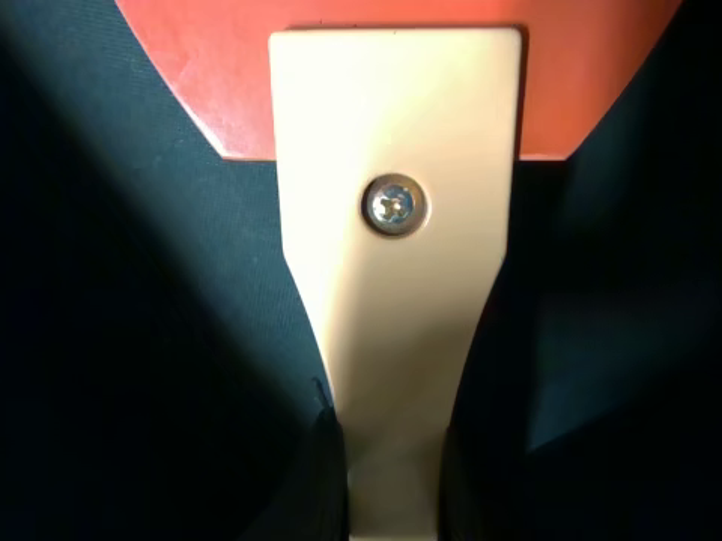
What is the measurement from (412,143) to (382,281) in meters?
0.020

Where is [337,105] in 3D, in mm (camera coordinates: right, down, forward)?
(-3, -22, 65)

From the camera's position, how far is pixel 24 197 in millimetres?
126

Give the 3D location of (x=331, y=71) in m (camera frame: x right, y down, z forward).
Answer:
(-0.004, -0.026, 0.064)

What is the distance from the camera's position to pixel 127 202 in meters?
0.125

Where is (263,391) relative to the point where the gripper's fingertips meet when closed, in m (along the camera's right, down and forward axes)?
(-0.032, 0.000, 0.045)

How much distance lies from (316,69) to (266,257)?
0.225 ft

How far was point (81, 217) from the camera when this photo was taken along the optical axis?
12.8 cm

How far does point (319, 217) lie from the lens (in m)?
0.070

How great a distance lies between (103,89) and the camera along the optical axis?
117 millimetres

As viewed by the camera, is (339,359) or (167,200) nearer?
(339,359)

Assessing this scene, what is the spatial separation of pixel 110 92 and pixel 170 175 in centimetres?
2.3

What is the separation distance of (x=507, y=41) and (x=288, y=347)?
0.097 meters

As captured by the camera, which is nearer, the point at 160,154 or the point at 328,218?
the point at 328,218

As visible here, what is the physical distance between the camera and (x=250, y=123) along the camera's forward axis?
69mm

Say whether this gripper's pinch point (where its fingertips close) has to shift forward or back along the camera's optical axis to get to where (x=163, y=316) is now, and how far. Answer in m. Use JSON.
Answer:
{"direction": "forward", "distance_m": 0.040}

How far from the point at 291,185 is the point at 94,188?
0.080m

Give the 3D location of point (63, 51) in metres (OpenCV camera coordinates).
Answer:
(-0.068, -0.050, 0.115)

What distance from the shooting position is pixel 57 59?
0.115m

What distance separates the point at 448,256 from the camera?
0.232 ft

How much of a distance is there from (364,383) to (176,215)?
0.074m

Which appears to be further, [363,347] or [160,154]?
[160,154]

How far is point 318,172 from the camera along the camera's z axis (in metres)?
0.068

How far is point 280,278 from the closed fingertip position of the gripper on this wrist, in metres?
0.053
